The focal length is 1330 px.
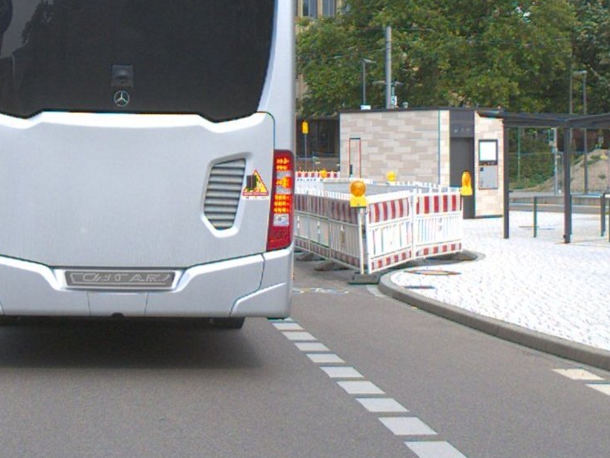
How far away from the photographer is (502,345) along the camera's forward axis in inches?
457

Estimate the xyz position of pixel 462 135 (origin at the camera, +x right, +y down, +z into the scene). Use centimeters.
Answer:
(421, -241, 3594)

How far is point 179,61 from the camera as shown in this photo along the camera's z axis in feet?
29.8

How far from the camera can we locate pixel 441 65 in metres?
80.1

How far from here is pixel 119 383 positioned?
9.13 meters

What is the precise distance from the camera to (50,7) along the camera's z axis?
8943 millimetres

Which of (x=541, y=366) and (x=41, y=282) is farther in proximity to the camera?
(x=541, y=366)

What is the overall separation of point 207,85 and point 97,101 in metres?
0.77

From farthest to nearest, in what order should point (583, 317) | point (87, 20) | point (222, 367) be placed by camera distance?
point (583, 317)
point (222, 367)
point (87, 20)

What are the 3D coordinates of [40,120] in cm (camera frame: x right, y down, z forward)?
(-181, -70, 897)

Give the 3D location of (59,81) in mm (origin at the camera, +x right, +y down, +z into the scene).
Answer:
(-1687, -962, 8997)

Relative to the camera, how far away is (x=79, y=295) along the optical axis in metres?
9.03

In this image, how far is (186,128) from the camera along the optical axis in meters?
9.12

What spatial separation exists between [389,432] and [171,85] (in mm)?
2913

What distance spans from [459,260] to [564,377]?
11.1 meters

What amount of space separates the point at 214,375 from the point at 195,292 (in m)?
0.74

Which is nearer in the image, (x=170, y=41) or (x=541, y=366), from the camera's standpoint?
(x=170, y=41)

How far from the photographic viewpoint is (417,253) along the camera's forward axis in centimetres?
1967

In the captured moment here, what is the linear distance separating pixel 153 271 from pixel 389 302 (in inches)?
246

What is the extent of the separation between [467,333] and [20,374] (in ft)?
15.2

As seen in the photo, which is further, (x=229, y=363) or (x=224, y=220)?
(x=229, y=363)

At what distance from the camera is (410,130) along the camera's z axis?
119 ft

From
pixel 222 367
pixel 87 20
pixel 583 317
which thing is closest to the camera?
pixel 87 20
